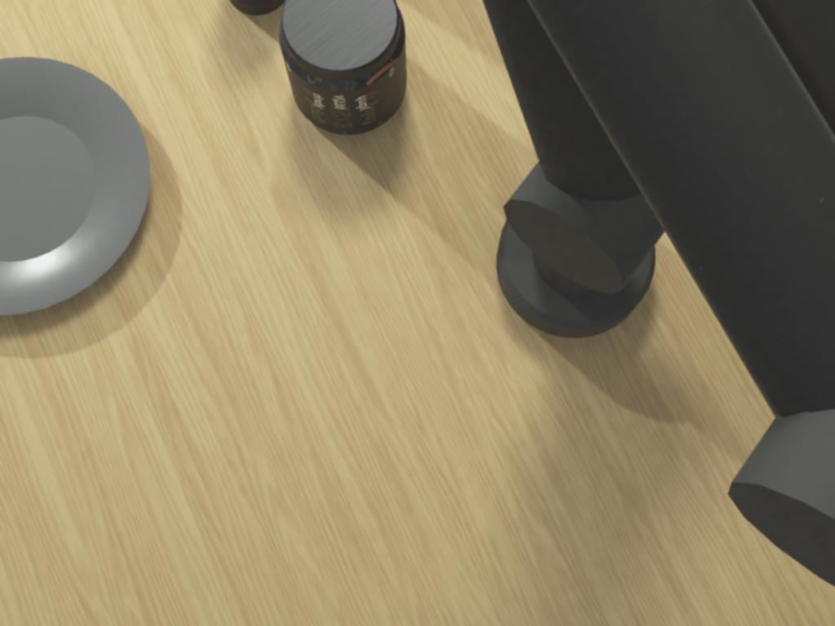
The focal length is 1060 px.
the spot at pixel column 732, row 204 camera depth (metres) = 0.348
the spot at pixel column 284, row 6 camera depth (metres) = 0.727
the spot at pixel column 699, row 313 camera depth (metres) = 0.774
the spot at pixel column 573, row 90 camera depth (metres) = 0.503
the jar @ column 345, row 61 camera depth (metres) = 0.716
the spot at pixel column 57, row 99 camera depth (metres) = 0.808
